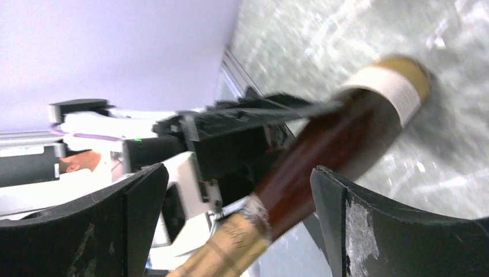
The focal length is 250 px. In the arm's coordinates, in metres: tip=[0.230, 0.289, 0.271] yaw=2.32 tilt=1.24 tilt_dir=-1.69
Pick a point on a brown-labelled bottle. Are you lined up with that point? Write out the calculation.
Brown-labelled bottle: at (345, 138)
Going straight down, the gripper lands at: (348, 157)
Offset right in the picture ≈ -0.004 m
Offset up in the picture ≈ 0.015 m
Picture right, in the arm's axes = (cos(yaw), sin(yaw)) = (cos(2.32), sin(2.32)) = (-0.681, 0.732)
Picture up, in the arm's axes = (-sin(yaw), cos(yaw)) = (-0.732, -0.681)
Move = offset right · picture right + offset up · picture up = -0.004 · (-0.681, 0.732) + 0.015 · (-0.732, -0.681) = (-0.008, -0.013) m
Goal = tip + move = (0.230, 0.289) + (-0.008, -0.013) = (0.222, 0.276) m
Length of the move = √((-0.008)² + (-0.013)²) = 0.015 m
Lined up (within 0.02 m)? 0.015 < 0.02, so yes
